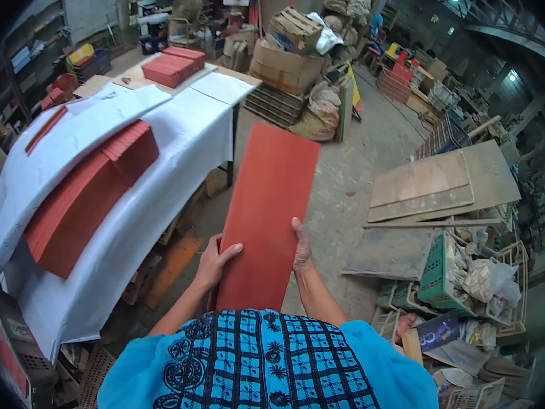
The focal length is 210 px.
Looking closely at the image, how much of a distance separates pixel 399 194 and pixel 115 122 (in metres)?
1.817

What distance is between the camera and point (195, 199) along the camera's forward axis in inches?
48.56

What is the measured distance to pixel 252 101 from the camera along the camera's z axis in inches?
69.38

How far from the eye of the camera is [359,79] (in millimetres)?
2548

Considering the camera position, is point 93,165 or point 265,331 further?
point 93,165

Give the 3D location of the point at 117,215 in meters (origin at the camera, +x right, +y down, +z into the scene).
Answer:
(-0.512, 0.034, 0.553)

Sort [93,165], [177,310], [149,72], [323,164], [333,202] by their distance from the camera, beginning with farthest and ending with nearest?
1. [323,164]
2. [333,202]
3. [149,72]
4. [93,165]
5. [177,310]

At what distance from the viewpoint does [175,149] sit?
27.50 inches

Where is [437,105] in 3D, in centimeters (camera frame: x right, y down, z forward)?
(264.4, -163.7, 230.8)

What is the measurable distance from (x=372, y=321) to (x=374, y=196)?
3.359ft

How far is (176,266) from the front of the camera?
1152mm

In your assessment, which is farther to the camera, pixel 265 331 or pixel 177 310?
pixel 177 310

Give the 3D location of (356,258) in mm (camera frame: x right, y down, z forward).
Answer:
(589, 375, 1346)

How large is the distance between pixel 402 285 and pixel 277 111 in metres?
1.664

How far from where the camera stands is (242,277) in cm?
40.2

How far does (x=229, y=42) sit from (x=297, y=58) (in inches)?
38.15

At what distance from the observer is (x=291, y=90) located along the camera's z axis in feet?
4.900

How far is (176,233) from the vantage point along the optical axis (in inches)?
44.58

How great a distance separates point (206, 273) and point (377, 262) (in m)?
1.160

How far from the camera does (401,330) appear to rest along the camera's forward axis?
864 mm

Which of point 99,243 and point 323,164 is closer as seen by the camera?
point 99,243

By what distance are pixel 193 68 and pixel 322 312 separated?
1193 millimetres

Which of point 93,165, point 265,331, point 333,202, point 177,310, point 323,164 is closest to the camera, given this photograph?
point 265,331
